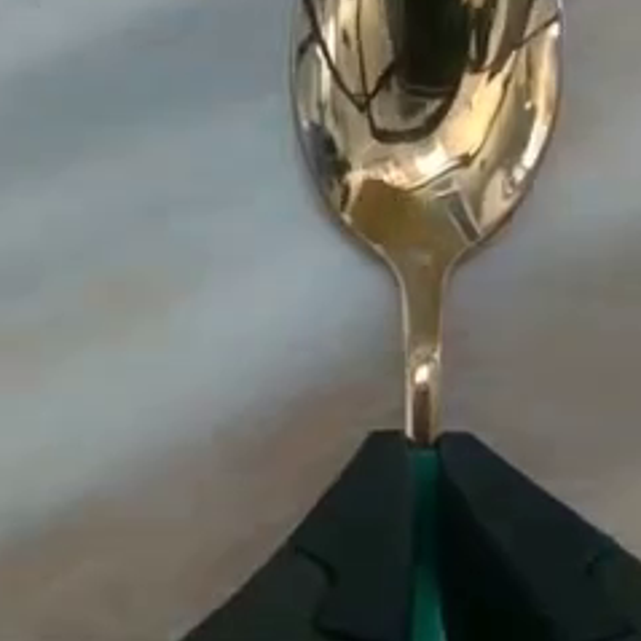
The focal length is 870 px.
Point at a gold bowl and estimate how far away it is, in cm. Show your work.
Position in the image: (427, 22)
Edges: (299, 131), (548, 141)
Apparent span = sqrt((548 - 299)^2 + (141 - 131)^2) = 249 px
True span ≈ 3.3 cm
Distance from the camera = focal length * true span / apparent span = 870 * 3.3 / 249 = 11.5 cm
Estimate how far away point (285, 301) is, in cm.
11.9
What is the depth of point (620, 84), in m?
0.12
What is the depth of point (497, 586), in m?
0.07
